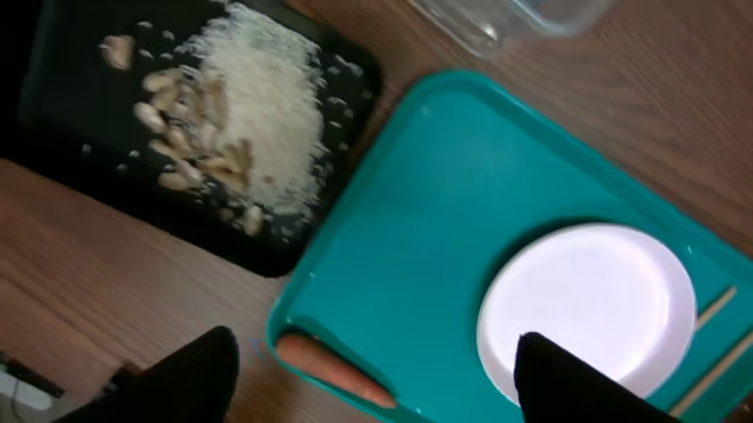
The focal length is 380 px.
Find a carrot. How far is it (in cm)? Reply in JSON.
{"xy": [335, 364], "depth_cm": 34.3}
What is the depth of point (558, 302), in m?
0.34
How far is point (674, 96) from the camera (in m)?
0.30
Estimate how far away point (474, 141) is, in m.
0.31
